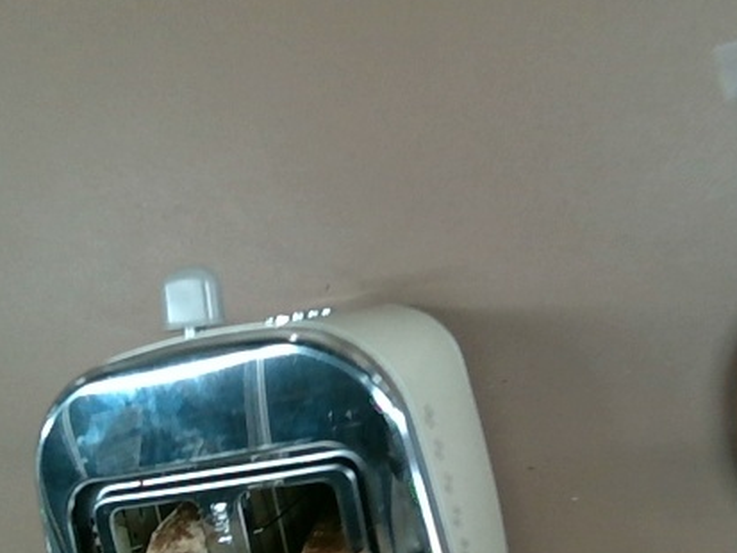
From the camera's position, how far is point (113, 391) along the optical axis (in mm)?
249

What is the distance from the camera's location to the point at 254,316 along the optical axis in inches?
16.98

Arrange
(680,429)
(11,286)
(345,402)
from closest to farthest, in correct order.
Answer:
(345,402) < (680,429) < (11,286)

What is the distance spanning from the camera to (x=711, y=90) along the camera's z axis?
1.218ft

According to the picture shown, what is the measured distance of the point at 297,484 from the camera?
23.4 centimetres

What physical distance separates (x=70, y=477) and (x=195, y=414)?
5.8 cm

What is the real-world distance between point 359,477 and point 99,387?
0.332 feet

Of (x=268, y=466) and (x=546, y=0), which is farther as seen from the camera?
(x=546, y=0)

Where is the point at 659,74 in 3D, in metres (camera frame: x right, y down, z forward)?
(0.157, -0.109, 0.377)

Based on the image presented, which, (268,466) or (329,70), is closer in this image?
(268,466)

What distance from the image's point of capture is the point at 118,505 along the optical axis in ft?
0.815

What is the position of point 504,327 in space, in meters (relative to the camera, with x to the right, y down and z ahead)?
(0.078, 0.030, 0.397)

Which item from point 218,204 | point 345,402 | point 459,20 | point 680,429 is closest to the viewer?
point 345,402

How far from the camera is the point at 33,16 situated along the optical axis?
0.464 metres

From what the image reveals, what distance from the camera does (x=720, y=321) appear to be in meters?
0.370

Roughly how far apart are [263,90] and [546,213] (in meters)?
0.184

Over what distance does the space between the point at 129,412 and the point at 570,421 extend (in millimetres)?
248

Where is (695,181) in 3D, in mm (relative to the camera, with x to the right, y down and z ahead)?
(176, -51, 373)

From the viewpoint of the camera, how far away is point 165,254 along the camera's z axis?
0.445 metres

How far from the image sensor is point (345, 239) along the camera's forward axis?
41.8 centimetres

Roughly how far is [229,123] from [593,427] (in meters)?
0.282

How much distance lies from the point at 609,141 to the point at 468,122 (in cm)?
7.9

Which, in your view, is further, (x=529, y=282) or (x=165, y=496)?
(x=529, y=282)
